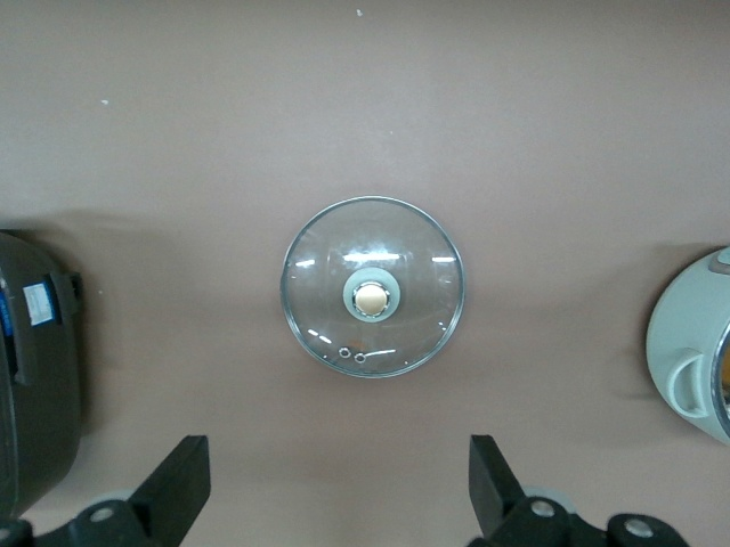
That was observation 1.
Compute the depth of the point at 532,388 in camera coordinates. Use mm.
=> 596 mm
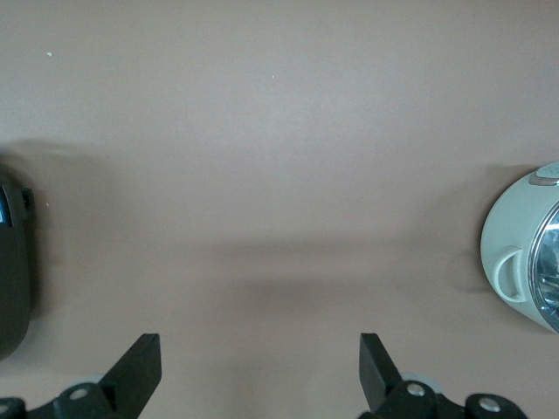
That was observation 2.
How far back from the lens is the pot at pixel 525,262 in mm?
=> 431 mm
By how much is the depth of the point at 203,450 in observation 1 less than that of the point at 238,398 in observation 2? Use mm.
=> 462 mm
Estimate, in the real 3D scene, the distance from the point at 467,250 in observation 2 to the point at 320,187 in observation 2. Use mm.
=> 264 mm
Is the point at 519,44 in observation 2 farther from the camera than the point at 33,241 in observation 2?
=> no
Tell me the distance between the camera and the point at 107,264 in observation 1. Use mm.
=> 582 mm
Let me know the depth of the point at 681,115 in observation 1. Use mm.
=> 538 mm
